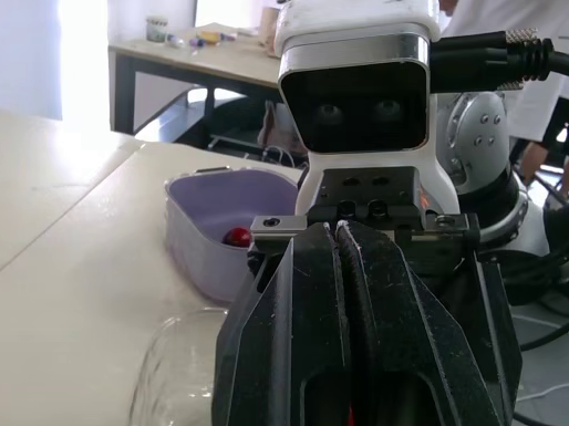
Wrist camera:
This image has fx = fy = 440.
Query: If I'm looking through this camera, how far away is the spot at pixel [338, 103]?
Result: 130 mm.
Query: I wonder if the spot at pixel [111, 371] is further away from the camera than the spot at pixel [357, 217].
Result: Yes.
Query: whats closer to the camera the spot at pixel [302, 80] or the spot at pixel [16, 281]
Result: The spot at pixel [302, 80].
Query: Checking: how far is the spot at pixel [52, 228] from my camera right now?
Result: 467 mm.
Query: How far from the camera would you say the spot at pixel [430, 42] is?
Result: 117 mm.
